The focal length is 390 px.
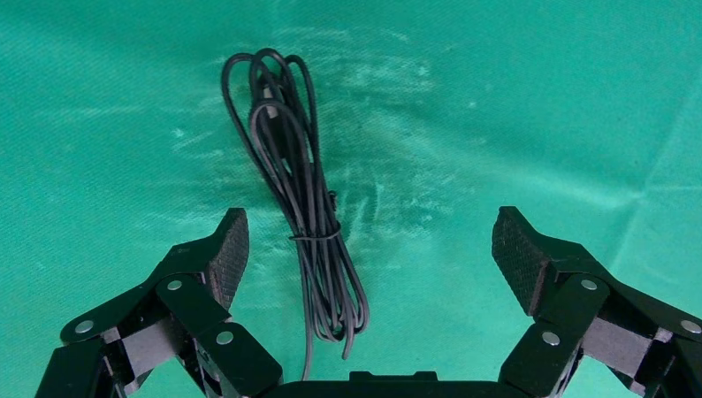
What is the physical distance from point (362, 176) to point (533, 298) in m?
0.104

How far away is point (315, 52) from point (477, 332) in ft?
0.623

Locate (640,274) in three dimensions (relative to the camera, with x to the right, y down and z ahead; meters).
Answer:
(0.194, 0.051, 0.258)

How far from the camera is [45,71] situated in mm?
160

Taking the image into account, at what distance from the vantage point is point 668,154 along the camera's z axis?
0.767ft

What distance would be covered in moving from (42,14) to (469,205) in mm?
216

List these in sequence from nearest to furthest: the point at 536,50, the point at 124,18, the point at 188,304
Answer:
the point at 188,304 → the point at 124,18 → the point at 536,50

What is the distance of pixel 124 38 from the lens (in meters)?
0.163

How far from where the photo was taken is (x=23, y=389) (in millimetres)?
193

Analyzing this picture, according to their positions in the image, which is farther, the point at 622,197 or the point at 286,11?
the point at 622,197

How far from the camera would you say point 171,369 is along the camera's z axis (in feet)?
0.673

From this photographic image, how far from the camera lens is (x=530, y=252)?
12.1 cm

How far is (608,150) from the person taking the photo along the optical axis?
0.226 m

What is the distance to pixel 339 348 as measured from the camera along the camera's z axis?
8.81 inches

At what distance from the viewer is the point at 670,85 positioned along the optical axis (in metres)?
0.220

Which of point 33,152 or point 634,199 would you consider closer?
point 33,152

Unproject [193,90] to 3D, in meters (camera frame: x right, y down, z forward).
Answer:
(-0.071, -0.049, 0.173)

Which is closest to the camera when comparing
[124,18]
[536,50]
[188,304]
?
[188,304]

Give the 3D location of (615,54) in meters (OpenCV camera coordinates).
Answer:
(0.145, -0.079, 0.210)

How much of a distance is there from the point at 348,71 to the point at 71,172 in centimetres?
13.5

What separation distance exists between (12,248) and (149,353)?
13.4 centimetres

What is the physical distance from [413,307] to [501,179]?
0.089 metres

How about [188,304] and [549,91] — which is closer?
[188,304]
